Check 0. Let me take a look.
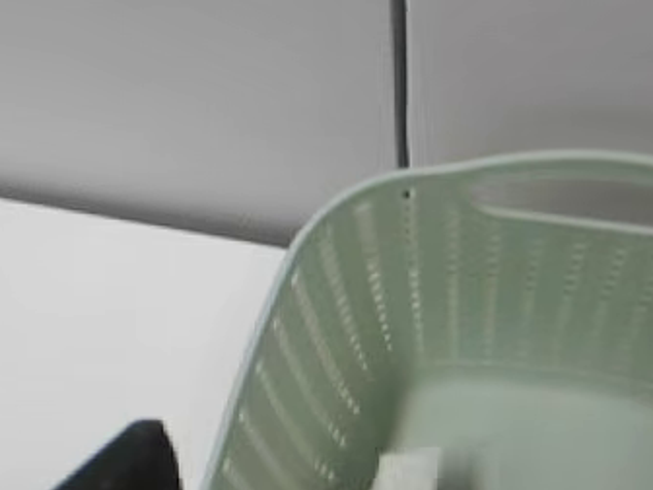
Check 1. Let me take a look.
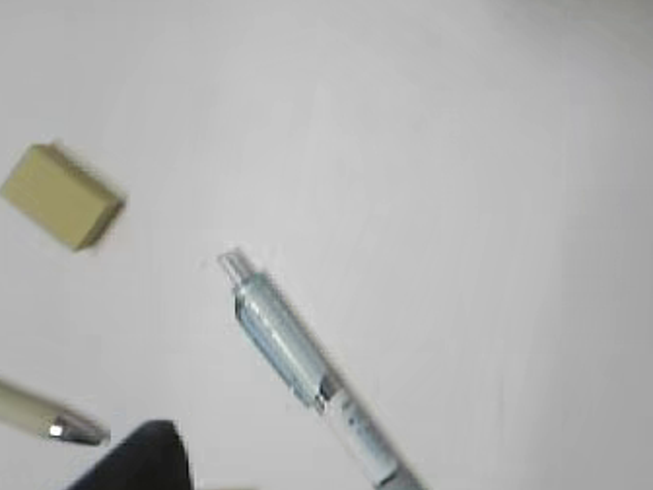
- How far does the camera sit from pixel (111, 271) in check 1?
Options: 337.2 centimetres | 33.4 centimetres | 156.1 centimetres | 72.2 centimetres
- 33.4 centimetres
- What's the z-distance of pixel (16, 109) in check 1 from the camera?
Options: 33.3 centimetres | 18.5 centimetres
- 33.3 centimetres
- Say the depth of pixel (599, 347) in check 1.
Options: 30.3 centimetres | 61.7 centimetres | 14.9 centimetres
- 30.3 centimetres
